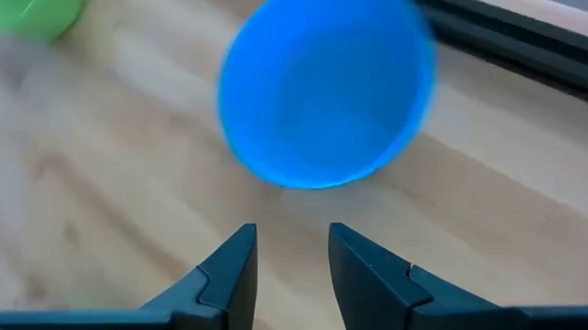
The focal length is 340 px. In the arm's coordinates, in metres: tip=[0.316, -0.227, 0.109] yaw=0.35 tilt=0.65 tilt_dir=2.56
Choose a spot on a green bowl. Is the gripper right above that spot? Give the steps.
Green bowl: pixel (38, 20)
Going straight down, the gripper lands at: (362, 239)
Error right in the picture: about -0.275 m
Error up in the picture: about 0.198 m
Picture right, in the arm's axes = (cos(yaw), sin(yaw)) = (cos(0.35), sin(0.35)) = (0.939, 0.343)
Picture up, in the arm's axes = (-sin(yaw), cos(yaw)) = (-0.343, 0.939)
Move = error right * picture right + error up * picture up = -0.275 * (0.939, 0.343) + 0.198 * (-0.343, 0.939) = (-0.326, 0.092) m
New position = tip + move = (0.316, -0.227) + (-0.326, 0.092) = (-0.010, -0.135) m
Length of the move = sqrt((-0.326)^2 + 0.092^2) = 0.339 m
Lined up (within 0.02 m)? 0.339 >= 0.02, so no
